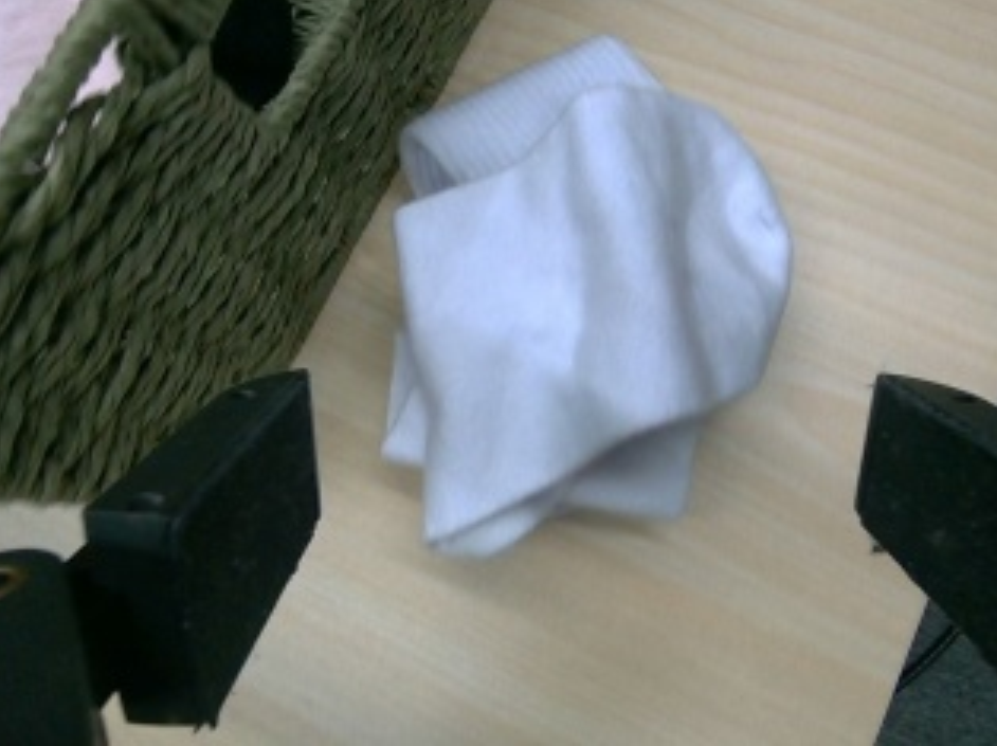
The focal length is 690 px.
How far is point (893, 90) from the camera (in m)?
0.22
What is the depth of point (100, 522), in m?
0.06
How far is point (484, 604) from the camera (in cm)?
20.0
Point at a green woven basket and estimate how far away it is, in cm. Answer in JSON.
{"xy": [119, 284], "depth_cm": 13.2}
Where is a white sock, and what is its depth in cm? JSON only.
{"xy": [595, 236], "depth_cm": 15.8}
